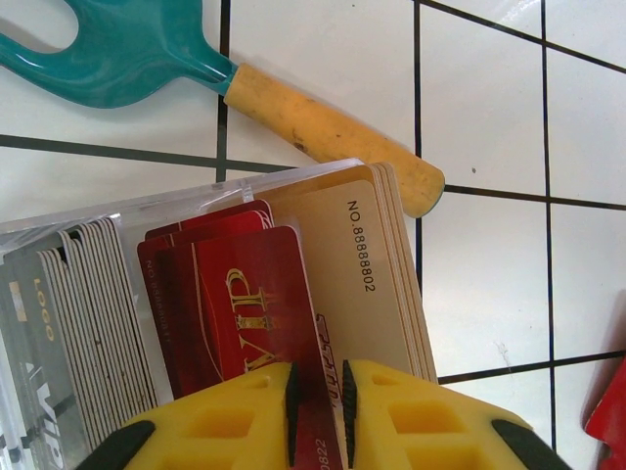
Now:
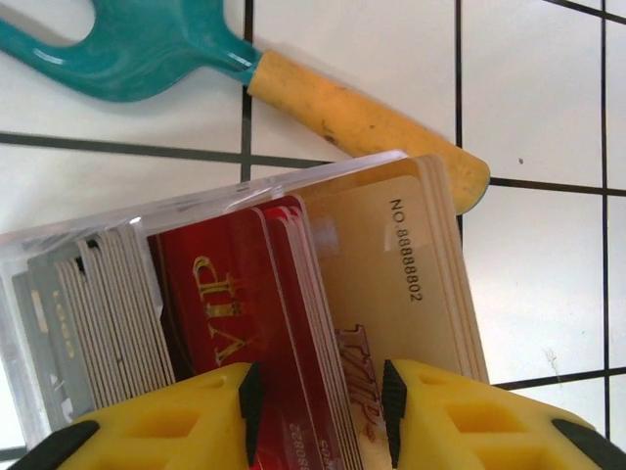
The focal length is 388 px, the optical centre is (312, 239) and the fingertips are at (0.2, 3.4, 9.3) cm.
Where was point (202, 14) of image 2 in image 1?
[181, 28]
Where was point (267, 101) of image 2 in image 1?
[242, 110]
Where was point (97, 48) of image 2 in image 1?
[80, 56]
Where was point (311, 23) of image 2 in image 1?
[283, 40]
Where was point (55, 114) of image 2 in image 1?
[36, 117]
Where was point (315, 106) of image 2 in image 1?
[286, 116]
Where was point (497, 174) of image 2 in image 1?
[452, 182]
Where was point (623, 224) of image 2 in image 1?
[564, 229]
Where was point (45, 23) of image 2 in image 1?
[29, 30]
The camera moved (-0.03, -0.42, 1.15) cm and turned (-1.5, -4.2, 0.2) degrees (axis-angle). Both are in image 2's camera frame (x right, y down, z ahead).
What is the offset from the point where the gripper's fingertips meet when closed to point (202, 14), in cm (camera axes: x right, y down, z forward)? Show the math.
Match in image 1: (181, 28)
Lens distortion: small
With the camera's turn undone = (181, 28) rotated by (1.5, 4.2, -0.2) degrees = (210, 20)
Disparity in x = 210 - 202 = 8 px, too small to triangulate
Estimated depth ≈ 13.4 cm
Right of the camera = (x - centre x) * depth / focal length = (202 - 312) * 13.4 / 388 = -3.8 cm
Down from the camera = (y - centre y) * depth / focal length = (14 - 239) * 13.4 / 388 = -7.8 cm
Offset = (right, down, depth) - fingertips = (-3.8, -7.8, 13.4) - (0.2, 3.4, 9.3) = (-4.0, -11.2, 4.1) cm
If I closed now, would that point be between the fingertips? no
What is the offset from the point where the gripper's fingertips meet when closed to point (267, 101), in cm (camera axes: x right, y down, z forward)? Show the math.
Match in image 1: (242, 110)
Lens distortion: small
With the camera's turn undone = (242, 110) rotated by (1.5, 4.2, -0.2) degrees = (270, 100)
Disparity in x = 270 - 267 = 3 px, too small to triangulate
Estimated depth ≈ 13.9 cm
Right of the camera = (x - centre x) * depth / focal length = (267 - 312) * 13.9 / 388 = -1.6 cm
Down from the camera = (y - centre y) * depth / focal length = (101 - 239) * 13.9 / 388 = -4.9 cm
Offset = (right, down, depth) - fingertips = (-1.6, -4.9, 13.9) - (0.2, 3.4, 9.3) = (-1.8, -8.3, 4.6) cm
If I closed now, would that point be between the fingertips? no
